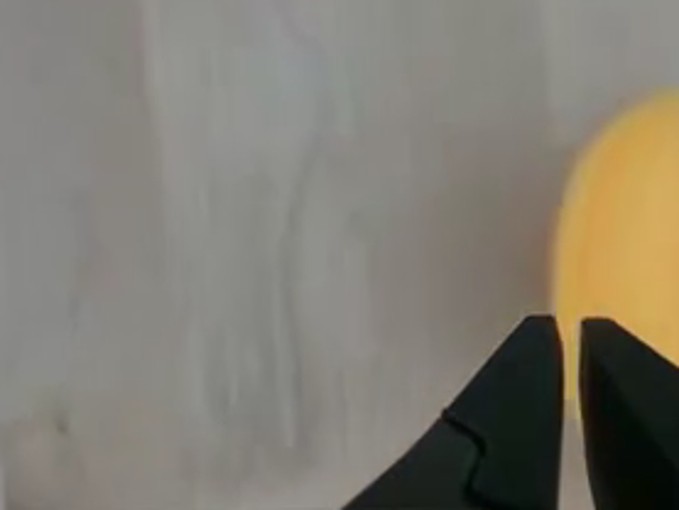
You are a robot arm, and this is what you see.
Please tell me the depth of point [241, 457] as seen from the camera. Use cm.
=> The distance between the lens and point [241, 457] is 20.0 centimetres.
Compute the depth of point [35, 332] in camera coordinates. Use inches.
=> Seen from the camera, point [35, 332] lies at a depth of 8.2 inches.
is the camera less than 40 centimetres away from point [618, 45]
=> Yes.
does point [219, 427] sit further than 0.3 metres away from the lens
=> No.
